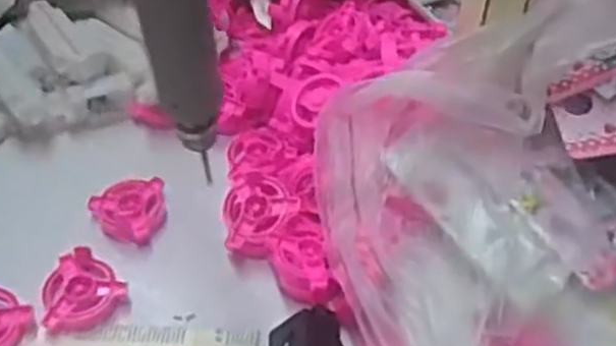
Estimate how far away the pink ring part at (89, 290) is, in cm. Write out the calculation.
Endpoints: (82, 246), (82, 332)
Physical size: about 5.8 cm
Size in the image = 332 - 246 = 86 px
Focal length: about 790 px
Depth = focal length * physical size / size in the image = 790 * 5.8 / 86 = 53.3 cm
